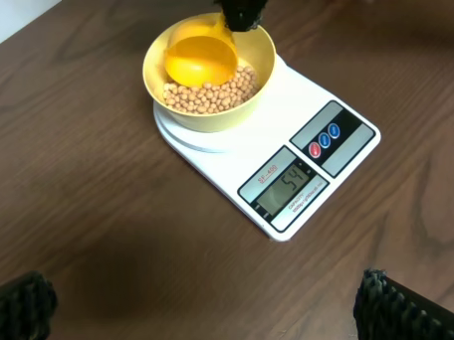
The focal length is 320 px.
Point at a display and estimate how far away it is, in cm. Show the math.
Pixel: (292, 180)
Endpoints: (264, 208), (302, 171)
Apparent size = √((302 - 264)² + (208 - 171)²) = 53 px
Real size ≈ 5.0 cm
Depth = focal length × real size / apparent size = 320 × 5.0 / 53 = 30.2 cm
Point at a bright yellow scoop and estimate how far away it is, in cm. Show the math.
Pixel: (201, 56)
Endpoints: (165, 58), (235, 46)
Apparent size = √((235 - 165)² + (58 - 46)²) = 71 px
Real size ≈ 6.3 cm
Depth = focal length × real size / apparent size = 320 × 6.3 / 71 = 28.4 cm
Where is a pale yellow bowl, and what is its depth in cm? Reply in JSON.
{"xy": [255, 44], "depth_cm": 30.5}
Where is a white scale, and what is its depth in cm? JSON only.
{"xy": [277, 162], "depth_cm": 30.3}
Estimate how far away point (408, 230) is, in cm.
28.2
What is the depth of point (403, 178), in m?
0.304
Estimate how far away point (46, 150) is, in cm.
36.6
